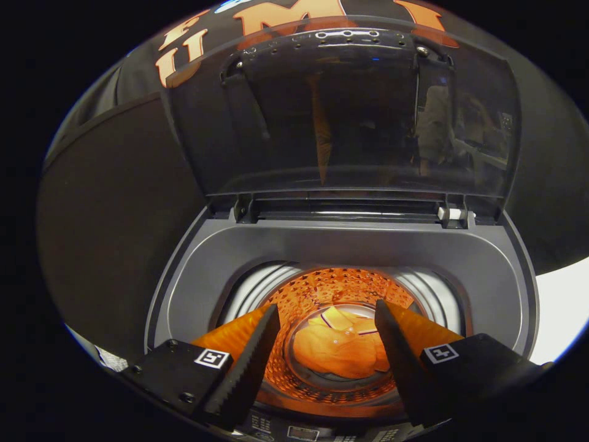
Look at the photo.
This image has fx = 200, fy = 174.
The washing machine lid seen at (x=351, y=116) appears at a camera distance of 6.2in.
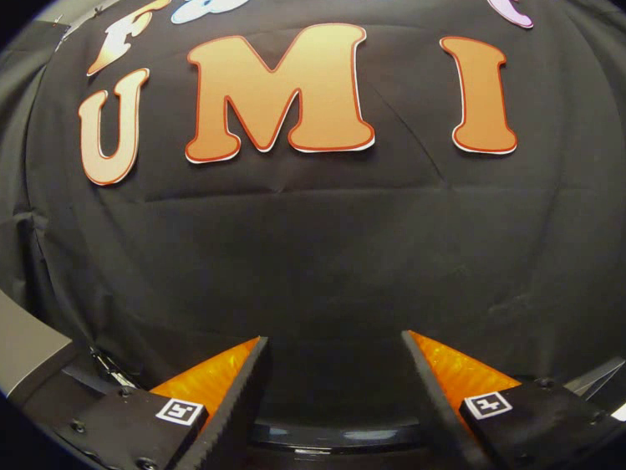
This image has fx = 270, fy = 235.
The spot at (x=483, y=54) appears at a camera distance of 14.2in.
